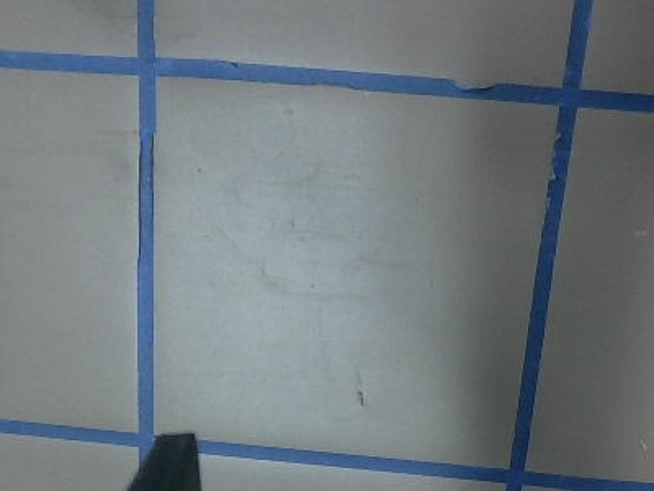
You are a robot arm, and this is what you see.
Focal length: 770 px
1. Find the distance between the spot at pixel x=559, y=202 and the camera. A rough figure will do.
I'd estimate 17 inches.
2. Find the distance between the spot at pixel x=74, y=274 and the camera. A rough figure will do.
I'd estimate 19 inches.
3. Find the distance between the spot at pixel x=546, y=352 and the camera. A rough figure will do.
I'd estimate 18 inches.
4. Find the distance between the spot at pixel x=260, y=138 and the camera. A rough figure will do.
I'd estimate 18 inches.
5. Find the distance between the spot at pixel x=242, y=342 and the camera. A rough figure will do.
I'd estimate 19 inches.
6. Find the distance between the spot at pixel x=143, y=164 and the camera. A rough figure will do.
I'd estimate 18 inches.
